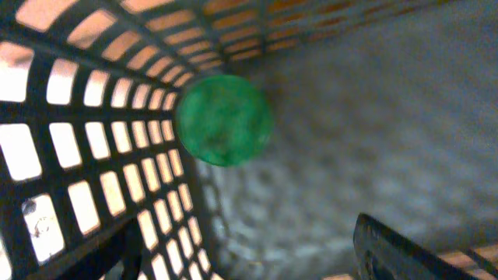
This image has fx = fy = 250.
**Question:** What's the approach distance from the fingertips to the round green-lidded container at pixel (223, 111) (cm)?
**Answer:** About 9.5 centimetres.

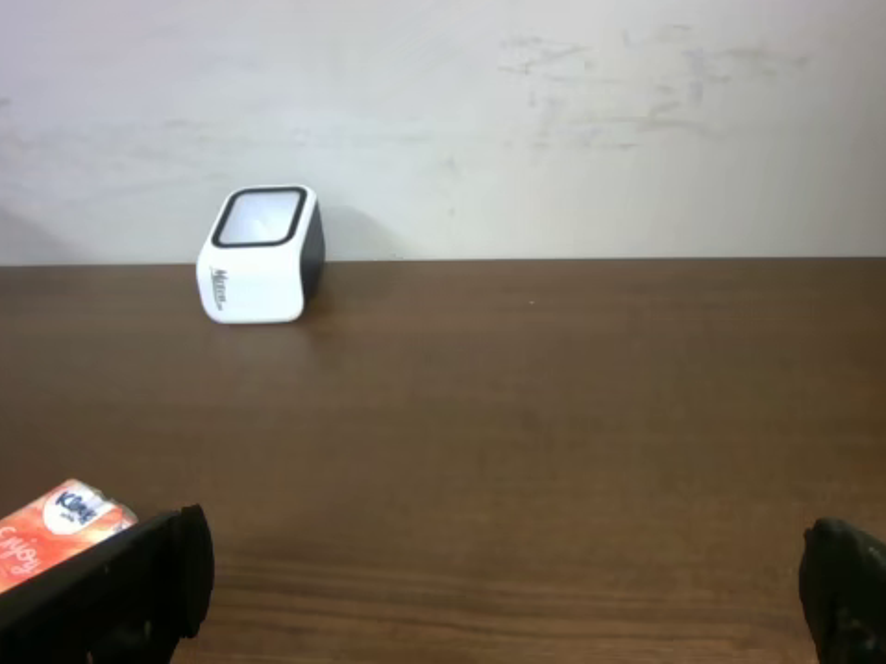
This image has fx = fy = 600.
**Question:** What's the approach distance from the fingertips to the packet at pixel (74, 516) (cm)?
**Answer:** About 16.3 centimetres.

